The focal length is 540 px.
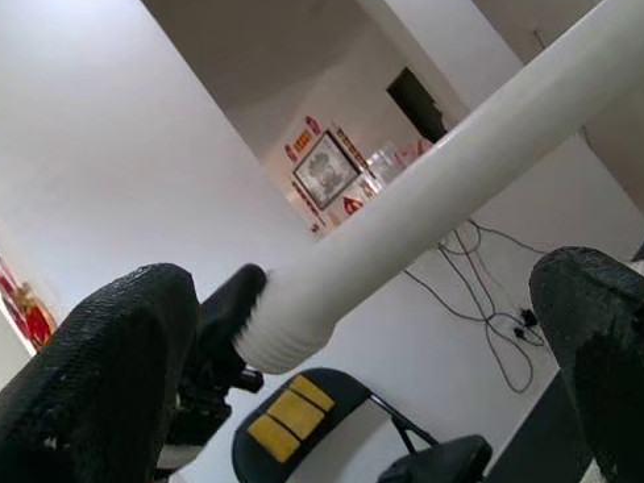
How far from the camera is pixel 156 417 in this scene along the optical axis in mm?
81

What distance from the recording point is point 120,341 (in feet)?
0.239

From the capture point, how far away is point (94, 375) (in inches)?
2.63

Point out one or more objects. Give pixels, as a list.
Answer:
- raised leg (507, 128)

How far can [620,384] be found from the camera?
2.91 inches

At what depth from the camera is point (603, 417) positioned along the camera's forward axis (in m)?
0.077

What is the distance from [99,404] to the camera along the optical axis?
0.219 feet

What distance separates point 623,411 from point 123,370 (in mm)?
68

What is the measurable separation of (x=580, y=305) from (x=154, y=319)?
6.6 centimetres

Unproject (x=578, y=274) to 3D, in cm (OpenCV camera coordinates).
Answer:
(4.1, 0.5, 8.5)

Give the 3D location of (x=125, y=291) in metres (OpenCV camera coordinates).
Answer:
(-0.030, 0.008, 0.081)

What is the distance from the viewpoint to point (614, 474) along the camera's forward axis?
0.249 ft

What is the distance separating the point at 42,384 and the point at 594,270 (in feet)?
0.258

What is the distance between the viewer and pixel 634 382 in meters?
0.071

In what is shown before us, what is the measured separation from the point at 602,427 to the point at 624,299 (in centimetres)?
1.9
